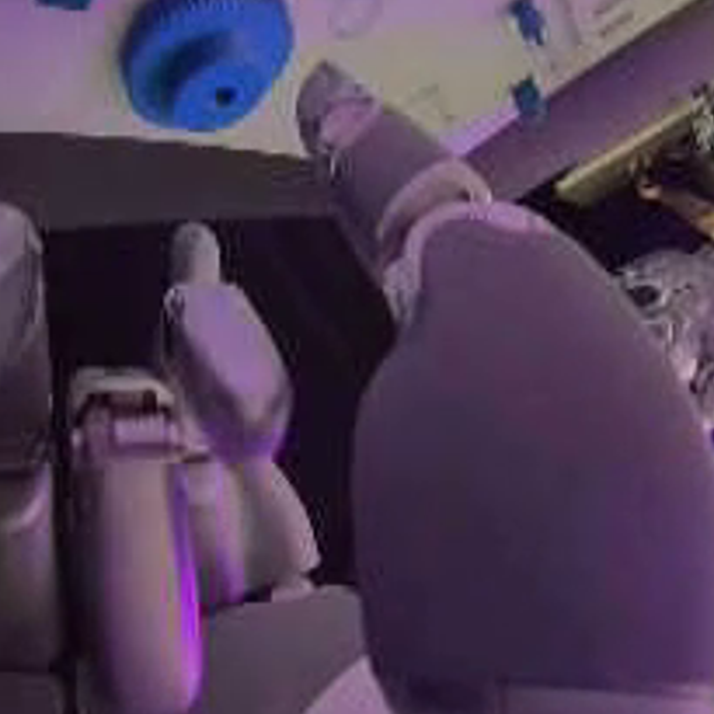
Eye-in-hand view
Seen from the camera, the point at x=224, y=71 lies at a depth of 129mm.
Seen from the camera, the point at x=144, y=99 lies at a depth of 132mm.
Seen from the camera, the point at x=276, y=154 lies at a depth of 252mm.
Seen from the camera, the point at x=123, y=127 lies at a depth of 160mm.
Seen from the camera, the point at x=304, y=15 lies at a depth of 151mm.
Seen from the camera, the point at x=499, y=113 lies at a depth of 339mm.
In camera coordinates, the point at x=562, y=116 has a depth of 418mm.
